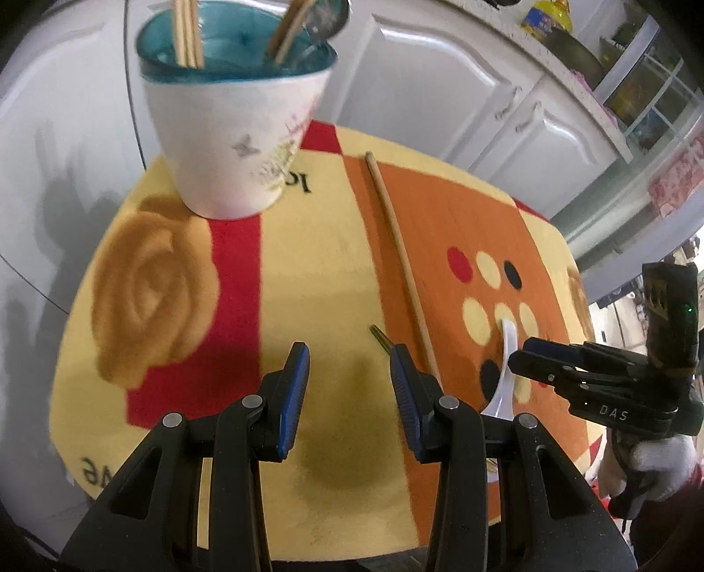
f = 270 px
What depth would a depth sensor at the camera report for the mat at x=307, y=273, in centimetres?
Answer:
18.1
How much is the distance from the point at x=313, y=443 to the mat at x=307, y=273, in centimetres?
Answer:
10.8
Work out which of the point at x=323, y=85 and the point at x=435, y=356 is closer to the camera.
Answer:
point at x=323, y=85
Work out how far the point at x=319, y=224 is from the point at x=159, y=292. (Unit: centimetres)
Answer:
12.5
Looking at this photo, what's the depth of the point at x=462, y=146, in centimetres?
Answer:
56.4
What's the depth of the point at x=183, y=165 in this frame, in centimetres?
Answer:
12.7
